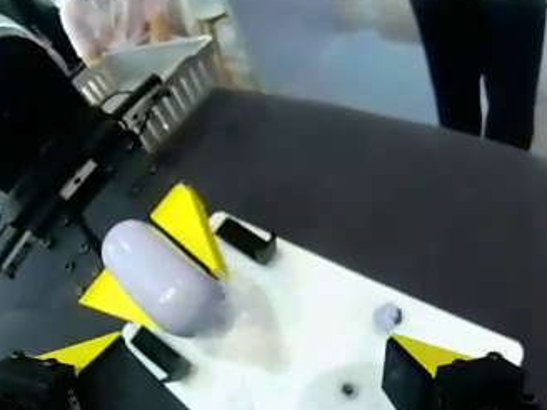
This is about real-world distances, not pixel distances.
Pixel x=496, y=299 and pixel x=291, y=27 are 1743 mm apart.
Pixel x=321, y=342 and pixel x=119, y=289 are 159 mm apart.
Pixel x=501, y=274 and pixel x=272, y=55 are 1656 mm apart.
